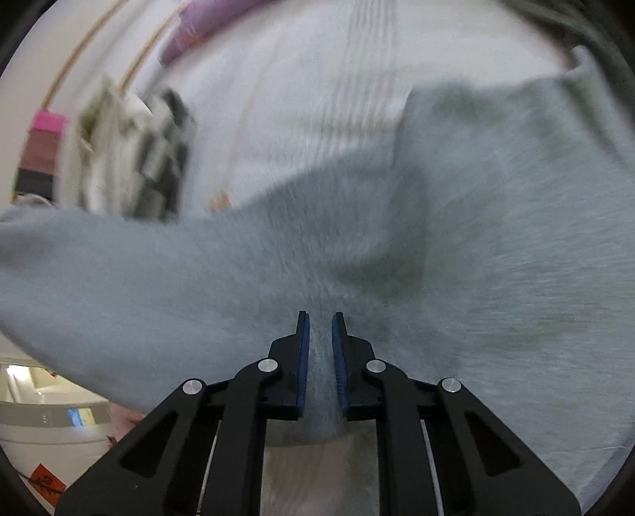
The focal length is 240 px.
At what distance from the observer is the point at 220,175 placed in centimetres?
22.7

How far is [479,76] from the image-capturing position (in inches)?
4.12

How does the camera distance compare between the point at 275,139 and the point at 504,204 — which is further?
the point at 275,139

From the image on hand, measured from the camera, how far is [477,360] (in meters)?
0.10

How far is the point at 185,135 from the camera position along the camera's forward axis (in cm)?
28.6

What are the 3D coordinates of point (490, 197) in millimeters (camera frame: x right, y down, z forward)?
(93, -33, 107)

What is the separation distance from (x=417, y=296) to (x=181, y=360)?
0.518ft

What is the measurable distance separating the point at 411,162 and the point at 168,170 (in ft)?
0.93

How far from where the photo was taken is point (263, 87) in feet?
0.70

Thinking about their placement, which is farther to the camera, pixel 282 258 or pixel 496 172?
pixel 282 258

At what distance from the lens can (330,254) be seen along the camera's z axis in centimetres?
15.3

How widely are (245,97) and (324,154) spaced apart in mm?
158

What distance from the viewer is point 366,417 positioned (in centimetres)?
6.6

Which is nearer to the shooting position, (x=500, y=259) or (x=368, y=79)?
(x=500, y=259)

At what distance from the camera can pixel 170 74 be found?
445 millimetres

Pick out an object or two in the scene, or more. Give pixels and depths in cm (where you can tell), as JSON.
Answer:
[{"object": "grey zip hoodie", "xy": [496, 222], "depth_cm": 10.5}, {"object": "sleeve", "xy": [131, 274]}]

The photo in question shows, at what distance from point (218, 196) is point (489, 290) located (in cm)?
23.6

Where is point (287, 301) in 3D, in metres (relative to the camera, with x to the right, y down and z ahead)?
(-0.022, 0.028, 0.158)
